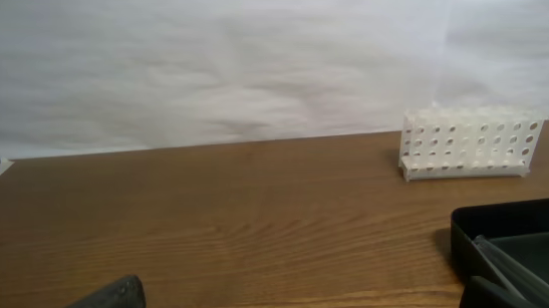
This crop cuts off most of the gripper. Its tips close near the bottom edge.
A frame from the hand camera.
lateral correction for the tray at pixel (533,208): right
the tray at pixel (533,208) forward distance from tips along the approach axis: 23.2cm
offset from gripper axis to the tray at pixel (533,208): 24.4cm right, 11.0cm down
